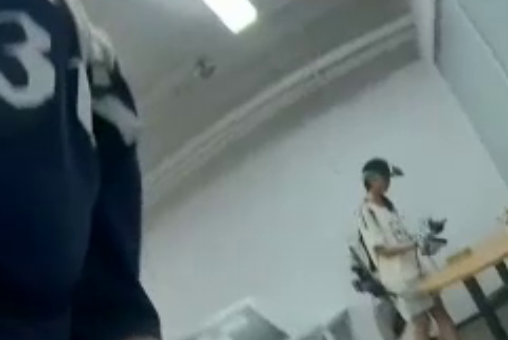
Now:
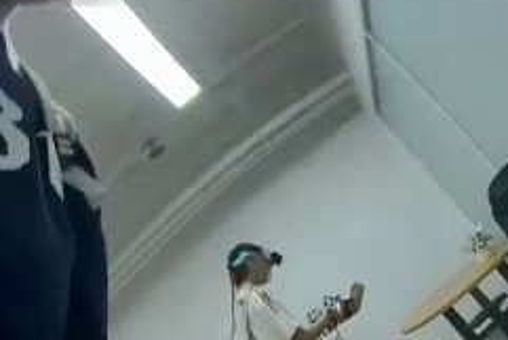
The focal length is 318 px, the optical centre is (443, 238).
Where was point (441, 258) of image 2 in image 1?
[472, 223]
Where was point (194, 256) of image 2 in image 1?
[228, 183]
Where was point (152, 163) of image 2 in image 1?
[201, 83]
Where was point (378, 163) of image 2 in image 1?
[427, 115]
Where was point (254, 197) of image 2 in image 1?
[297, 130]
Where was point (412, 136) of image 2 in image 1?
[466, 93]
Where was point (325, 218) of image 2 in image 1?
[365, 162]
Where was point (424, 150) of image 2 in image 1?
[476, 111]
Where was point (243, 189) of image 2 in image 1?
[288, 120]
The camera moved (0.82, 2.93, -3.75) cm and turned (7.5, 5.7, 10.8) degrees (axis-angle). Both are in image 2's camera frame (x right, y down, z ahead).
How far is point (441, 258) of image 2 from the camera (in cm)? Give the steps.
In image 1: (472, 223)
Lens distortion: small
Without the rotation = (472, 223) rotated by (-7.5, -5.7, -10.8) degrees = (441, 262)
Disparity in y = 262 - 258 = 4 px, too small to triangulate
Depth ~ 292.7 cm
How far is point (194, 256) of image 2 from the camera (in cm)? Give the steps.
In image 1: (228, 183)
Lens distortion: too large to triangulate
Depth ~ 289.9 cm
